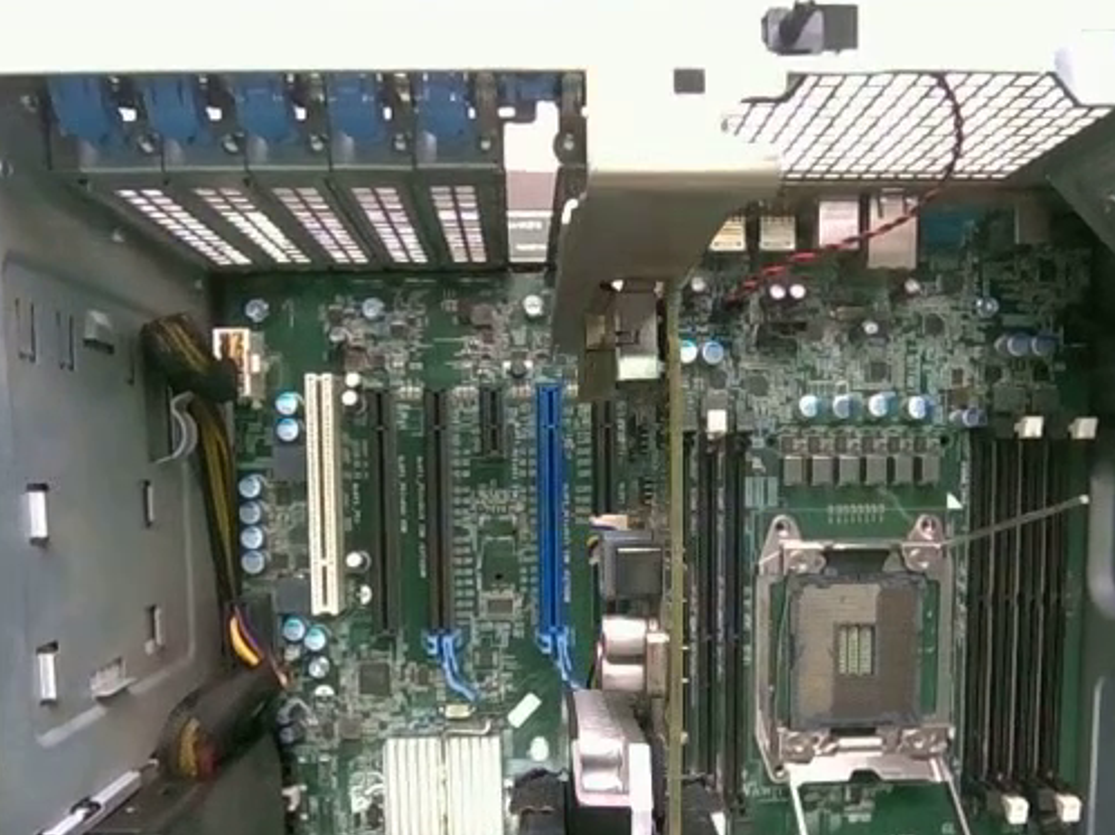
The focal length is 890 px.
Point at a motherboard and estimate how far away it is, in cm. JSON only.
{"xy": [430, 473], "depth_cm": 32.2}
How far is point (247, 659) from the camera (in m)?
0.29
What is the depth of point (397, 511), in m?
0.33
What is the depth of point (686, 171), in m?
0.10
